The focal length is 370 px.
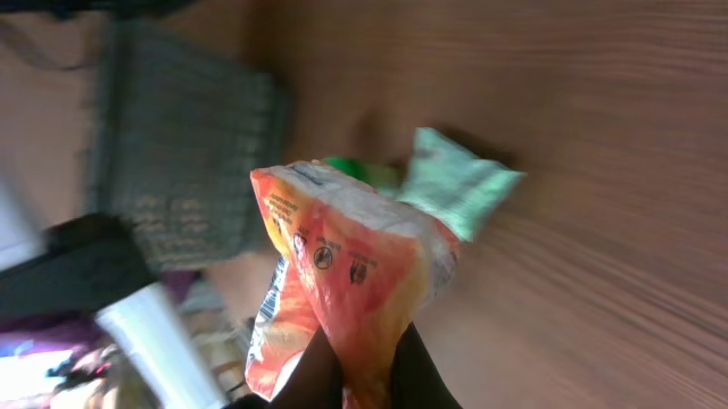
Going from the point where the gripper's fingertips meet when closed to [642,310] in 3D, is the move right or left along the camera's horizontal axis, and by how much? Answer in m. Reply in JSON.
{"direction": "right", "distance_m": 0.192}

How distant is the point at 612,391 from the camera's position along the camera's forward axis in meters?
0.258

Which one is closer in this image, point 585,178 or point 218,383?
point 585,178

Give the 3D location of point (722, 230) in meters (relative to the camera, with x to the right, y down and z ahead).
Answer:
(0.220, 0.016, 0.222)

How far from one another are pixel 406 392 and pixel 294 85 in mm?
665

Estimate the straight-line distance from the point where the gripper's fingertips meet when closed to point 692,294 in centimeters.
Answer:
25.0

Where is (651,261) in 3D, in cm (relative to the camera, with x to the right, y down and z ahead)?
(19.7, 4.0, 24.7)

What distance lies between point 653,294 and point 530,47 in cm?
22.1

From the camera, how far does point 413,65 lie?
436 millimetres

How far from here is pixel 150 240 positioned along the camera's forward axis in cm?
58.0

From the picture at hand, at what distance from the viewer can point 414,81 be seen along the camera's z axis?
0.434 m

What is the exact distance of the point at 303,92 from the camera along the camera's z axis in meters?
0.637

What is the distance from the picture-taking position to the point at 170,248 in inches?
23.79

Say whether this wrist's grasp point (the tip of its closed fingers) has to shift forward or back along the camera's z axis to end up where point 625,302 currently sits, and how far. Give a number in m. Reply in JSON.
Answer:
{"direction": "forward", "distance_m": 0.162}

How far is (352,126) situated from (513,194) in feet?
0.863

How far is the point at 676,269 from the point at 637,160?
0.077 meters

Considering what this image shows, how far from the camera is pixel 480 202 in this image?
1.028 ft

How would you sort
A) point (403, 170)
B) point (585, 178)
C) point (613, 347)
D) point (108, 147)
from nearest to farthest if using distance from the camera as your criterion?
1. point (613, 347)
2. point (585, 178)
3. point (403, 170)
4. point (108, 147)

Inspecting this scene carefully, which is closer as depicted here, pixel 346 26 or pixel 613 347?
pixel 613 347

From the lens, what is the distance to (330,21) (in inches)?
23.16

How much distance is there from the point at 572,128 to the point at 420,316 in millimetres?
235

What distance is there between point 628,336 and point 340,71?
473 mm

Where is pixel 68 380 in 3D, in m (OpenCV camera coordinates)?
(-1.341, 0.813, 1.679)

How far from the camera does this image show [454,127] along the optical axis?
1.255 feet

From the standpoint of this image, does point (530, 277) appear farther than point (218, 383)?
No

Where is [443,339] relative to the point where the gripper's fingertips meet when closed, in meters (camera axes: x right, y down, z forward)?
(0.083, 0.103, 0.278)

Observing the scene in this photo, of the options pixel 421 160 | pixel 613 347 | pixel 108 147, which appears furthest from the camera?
pixel 108 147
